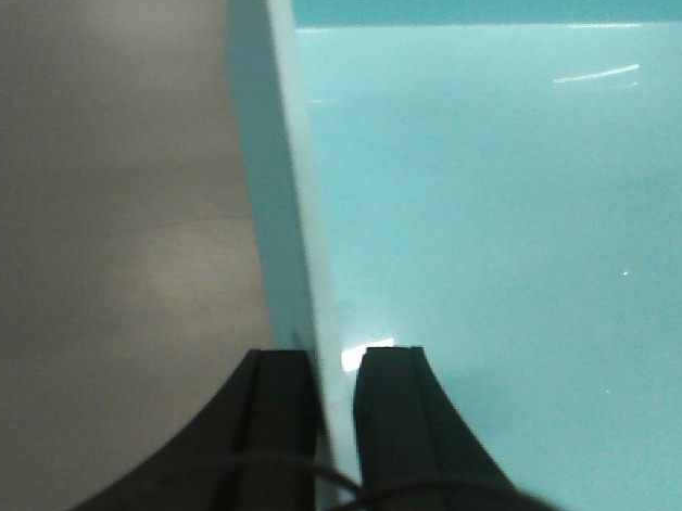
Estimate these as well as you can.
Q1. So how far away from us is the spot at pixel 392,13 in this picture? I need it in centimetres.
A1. Estimated at 20.6 centimetres.

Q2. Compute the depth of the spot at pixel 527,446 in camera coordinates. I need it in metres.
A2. Roughly 0.215 metres from the viewpoint.

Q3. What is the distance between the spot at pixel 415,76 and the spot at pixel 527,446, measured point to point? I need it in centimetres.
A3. approx 15.0 centimetres

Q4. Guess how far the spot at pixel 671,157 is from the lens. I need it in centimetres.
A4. About 23.5 centimetres.

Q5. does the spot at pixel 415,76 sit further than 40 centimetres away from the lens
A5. no

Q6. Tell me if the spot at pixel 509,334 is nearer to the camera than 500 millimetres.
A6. yes

